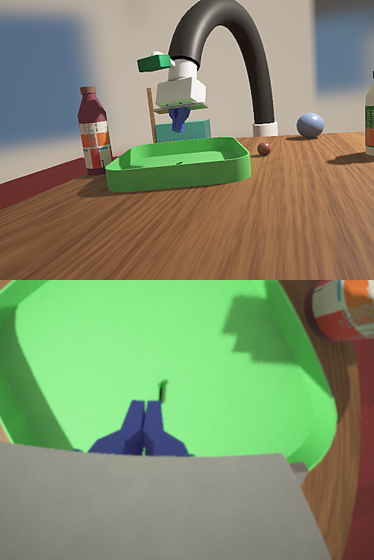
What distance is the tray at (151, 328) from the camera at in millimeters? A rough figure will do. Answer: 177
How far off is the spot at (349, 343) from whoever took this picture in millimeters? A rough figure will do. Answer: 190
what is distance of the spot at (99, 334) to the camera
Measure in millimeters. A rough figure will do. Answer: 177
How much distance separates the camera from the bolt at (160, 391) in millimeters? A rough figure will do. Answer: 187
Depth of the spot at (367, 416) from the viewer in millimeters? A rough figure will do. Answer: 1236
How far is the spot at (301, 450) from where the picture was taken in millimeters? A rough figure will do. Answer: 203
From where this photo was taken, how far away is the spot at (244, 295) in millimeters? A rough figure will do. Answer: 174
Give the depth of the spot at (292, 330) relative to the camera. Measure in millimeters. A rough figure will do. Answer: 164
